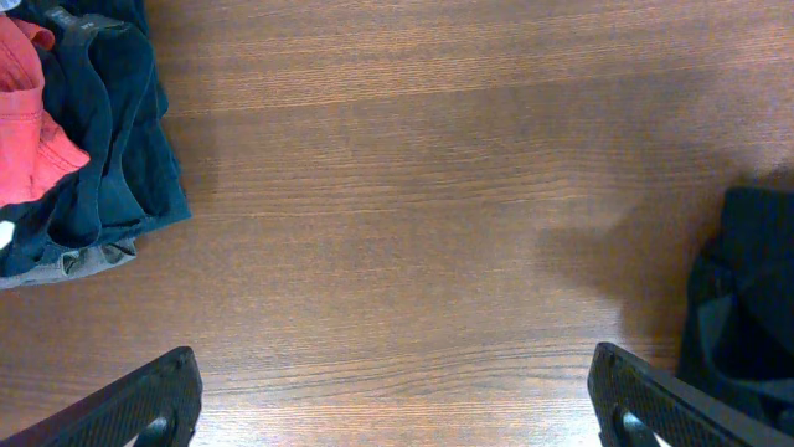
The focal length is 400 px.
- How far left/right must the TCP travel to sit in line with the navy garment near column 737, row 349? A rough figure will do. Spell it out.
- right twenty-eight centimetres
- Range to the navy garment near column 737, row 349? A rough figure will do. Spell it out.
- thirty-two centimetres
